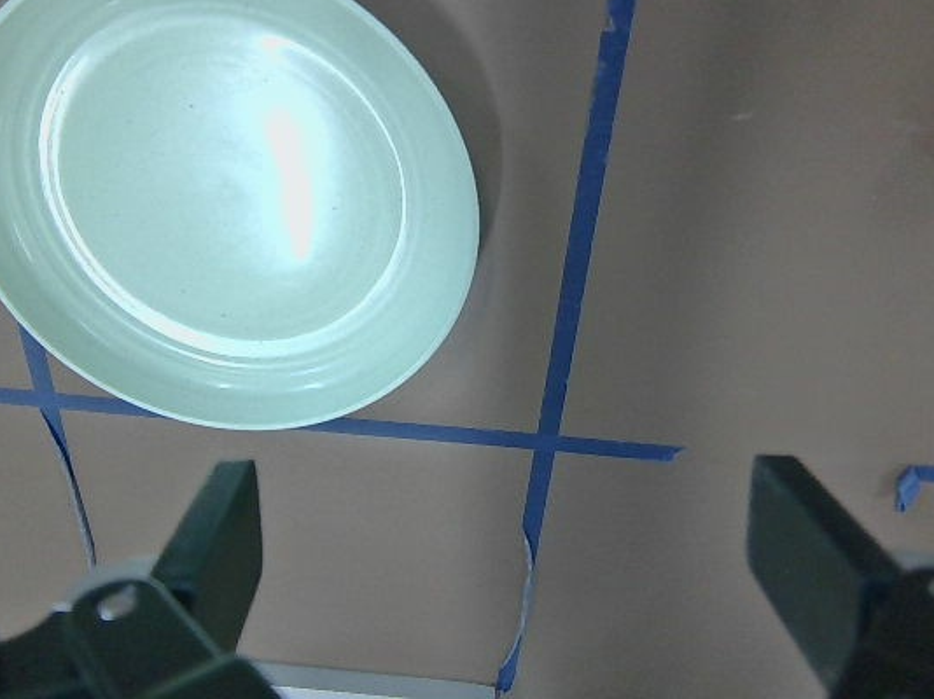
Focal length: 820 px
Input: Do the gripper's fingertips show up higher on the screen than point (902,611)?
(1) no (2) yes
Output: (2)
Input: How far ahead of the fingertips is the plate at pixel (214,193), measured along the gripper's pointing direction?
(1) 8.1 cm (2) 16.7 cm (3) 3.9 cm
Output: (2)
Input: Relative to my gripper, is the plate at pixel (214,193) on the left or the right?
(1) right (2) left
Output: (2)
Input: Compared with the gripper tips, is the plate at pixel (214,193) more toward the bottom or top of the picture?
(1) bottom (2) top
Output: (2)
